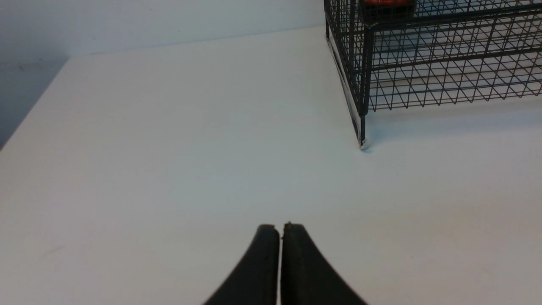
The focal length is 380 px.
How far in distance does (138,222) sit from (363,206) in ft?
0.605

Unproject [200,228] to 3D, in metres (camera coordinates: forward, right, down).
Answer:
(0.306, -0.058, 0.057)

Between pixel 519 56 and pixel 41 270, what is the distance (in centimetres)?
48.1

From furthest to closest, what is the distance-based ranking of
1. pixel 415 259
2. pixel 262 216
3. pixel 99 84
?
pixel 99 84, pixel 262 216, pixel 415 259

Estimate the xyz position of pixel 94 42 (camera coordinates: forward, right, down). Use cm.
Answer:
(55.1, -25.5, -16.5)

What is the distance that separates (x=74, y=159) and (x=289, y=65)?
0.268 meters

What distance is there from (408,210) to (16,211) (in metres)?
0.337

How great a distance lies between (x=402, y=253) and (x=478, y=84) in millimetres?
238

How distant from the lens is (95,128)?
0.423 m

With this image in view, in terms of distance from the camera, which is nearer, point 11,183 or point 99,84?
point 11,183

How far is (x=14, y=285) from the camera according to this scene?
28.4 cm

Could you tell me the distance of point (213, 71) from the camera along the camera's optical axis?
49.1cm

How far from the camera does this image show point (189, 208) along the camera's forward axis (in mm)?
324

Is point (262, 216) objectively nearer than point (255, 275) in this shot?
No

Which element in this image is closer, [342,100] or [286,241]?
[286,241]

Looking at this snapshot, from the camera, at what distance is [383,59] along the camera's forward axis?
44.6 centimetres

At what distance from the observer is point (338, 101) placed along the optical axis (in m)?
0.415

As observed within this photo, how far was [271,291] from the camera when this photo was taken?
78mm

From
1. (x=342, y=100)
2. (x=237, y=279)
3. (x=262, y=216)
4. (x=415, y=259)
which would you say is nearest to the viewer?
(x=237, y=279)

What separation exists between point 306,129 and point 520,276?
0.702 feet

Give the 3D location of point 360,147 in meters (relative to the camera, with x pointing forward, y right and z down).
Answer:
(0.355, 0.081, -0.009)

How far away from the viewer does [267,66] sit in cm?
48.6

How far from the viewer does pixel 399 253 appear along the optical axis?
272 mm
